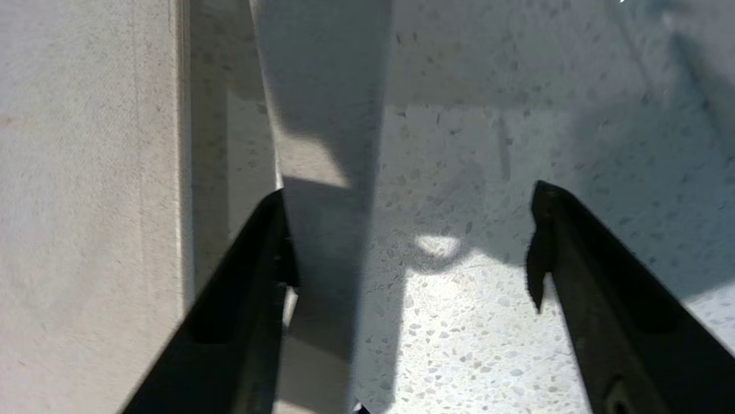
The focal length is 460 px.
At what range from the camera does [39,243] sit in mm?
168

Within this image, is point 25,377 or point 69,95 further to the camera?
point 25,377

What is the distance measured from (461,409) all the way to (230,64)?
166mm

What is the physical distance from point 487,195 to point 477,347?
66mm

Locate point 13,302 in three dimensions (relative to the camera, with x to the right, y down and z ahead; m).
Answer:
(-0.135, 0.036, 0.175)

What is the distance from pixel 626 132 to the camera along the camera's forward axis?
0.149m

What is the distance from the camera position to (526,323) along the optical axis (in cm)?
17.8

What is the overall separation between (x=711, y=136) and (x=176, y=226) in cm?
18.2

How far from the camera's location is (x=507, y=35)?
142mm

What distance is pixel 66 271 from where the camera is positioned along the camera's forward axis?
170 millimetres

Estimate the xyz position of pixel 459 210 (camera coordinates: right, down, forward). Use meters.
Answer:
(0.033, 0.001, 0.165)

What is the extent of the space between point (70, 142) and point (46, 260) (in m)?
0.047

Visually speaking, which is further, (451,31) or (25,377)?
(25,377)

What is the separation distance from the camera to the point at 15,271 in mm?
172

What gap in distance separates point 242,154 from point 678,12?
5.39 inches

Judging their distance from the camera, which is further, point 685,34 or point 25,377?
point 25,377

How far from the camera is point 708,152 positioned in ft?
0.493

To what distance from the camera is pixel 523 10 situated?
0.138 meters

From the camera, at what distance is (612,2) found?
13.3 cm

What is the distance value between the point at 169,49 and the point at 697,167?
0.576 feet

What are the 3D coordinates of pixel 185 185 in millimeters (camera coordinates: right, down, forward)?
(-61, -7, 156)
